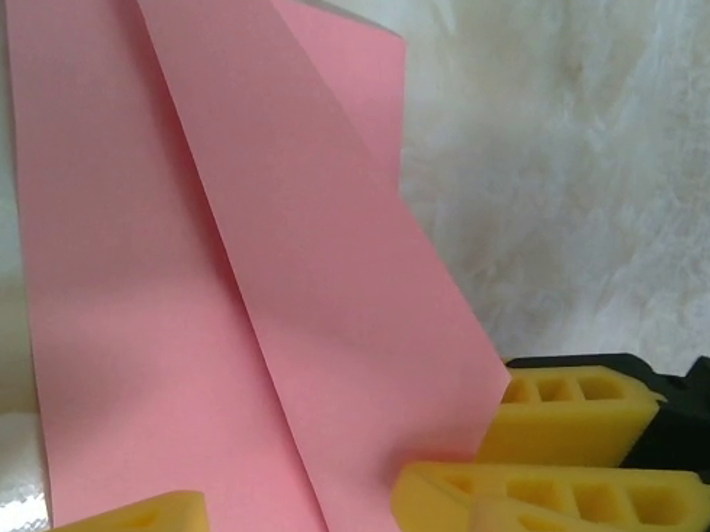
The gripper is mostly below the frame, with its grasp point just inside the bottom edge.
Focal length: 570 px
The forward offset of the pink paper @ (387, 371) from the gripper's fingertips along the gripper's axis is 35 mm.
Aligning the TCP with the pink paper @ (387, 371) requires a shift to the right.
